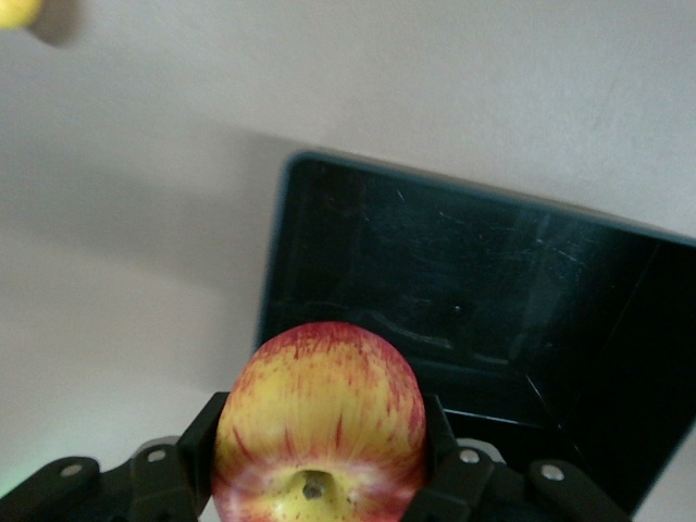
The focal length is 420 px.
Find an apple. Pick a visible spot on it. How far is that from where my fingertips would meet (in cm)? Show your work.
Where the fingertips would meet: pixel (325, 425), depth ≈ 16.4 cm
Apple: pixel (320, 437), depth ≈ 11.2 cm
Forward = object depth − fingertip depth = 11.2 − 16.4 = -5.2 cm
Right of the fingertips ≈ 0.2 cm
Down from the fingertips ≈ -1.6 cm
Total distance = √(forward² + right² + down²) = √((-5.2)² + 0.2² + (-1.6)²) = 5.4 cm
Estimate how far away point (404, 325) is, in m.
0.378
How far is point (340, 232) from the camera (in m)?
0.345
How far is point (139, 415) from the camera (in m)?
0.414
